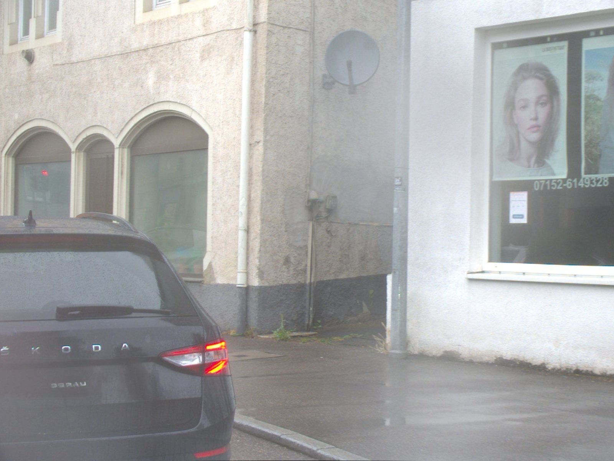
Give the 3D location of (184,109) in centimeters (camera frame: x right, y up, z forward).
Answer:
(-159, 156, 1707)

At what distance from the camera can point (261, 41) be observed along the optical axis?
15545 mm

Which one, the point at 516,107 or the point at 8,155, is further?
the point at 8,155

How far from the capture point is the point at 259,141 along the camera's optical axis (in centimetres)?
1559

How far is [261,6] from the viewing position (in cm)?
1553

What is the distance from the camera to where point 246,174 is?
1586 centimetres

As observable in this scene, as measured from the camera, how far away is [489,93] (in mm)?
12881

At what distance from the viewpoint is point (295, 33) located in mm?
15711

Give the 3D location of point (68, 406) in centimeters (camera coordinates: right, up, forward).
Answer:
(-94, -69, 518)

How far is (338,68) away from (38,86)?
6.41 m

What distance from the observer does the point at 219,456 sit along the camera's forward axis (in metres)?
5.34

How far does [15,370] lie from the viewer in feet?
16.6

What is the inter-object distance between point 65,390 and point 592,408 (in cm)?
754

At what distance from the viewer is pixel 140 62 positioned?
1795 centimetres

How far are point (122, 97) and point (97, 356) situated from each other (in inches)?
530

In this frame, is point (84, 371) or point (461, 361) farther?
point (461, 361)

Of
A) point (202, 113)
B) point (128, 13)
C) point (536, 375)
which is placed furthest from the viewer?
point (128, 13)

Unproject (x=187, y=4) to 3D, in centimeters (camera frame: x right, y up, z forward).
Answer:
(-156, 292, 1706)

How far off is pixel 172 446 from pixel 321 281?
10758 millimetres

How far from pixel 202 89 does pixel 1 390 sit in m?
11.9

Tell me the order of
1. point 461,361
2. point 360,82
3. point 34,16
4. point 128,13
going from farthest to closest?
1. point 34,16
2. point 128,13
3. point 360,82
4. point 461,361

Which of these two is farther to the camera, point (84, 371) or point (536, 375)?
point (536, 375)

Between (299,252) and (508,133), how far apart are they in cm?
373
